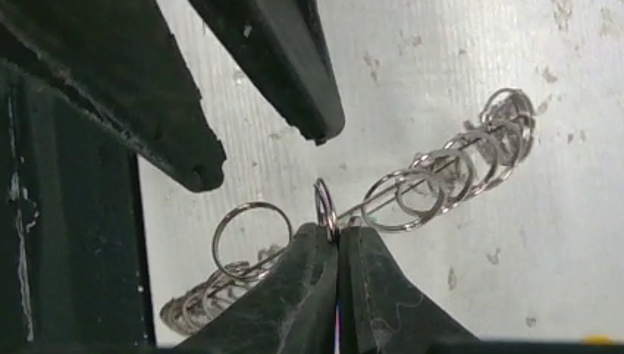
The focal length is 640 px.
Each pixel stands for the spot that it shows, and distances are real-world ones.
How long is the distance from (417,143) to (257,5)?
22.6 cm

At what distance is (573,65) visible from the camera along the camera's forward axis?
0.312 meters

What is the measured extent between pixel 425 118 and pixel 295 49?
0.215m

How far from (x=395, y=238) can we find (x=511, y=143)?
76 mm

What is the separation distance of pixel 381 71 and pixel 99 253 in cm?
17.6

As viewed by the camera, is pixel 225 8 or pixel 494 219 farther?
pixel 494 219

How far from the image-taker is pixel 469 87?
31.9cm

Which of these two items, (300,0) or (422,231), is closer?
(300,0)

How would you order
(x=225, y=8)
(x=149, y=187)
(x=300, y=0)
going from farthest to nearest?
(x=149, y=187)
(x=300, y=0)
(x=225, y=8)

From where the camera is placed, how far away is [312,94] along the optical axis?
0.389ft

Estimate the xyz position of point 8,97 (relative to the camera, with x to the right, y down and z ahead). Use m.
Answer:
(-0.162, -0.043, 0.349)

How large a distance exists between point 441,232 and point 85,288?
0.620 ft

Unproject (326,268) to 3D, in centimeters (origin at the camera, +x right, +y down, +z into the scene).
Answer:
(0.3, 1.7, 11.7)

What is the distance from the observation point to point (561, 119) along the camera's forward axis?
1.027ft

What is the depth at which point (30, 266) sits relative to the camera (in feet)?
1.148

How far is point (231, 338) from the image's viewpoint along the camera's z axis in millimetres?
82

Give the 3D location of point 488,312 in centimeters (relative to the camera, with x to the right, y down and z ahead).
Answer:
(9.0, 6.8, 32.0)

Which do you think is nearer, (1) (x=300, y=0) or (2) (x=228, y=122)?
(1) (x=300, y=0)

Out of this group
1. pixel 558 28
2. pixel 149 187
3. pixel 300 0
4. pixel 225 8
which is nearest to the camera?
pixel 225 8

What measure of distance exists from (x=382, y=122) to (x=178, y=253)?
0.415 ft

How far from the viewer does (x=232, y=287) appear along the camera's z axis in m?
0.336

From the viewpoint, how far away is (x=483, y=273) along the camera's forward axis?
32.0 centimetres

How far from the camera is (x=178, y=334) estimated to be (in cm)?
33.9
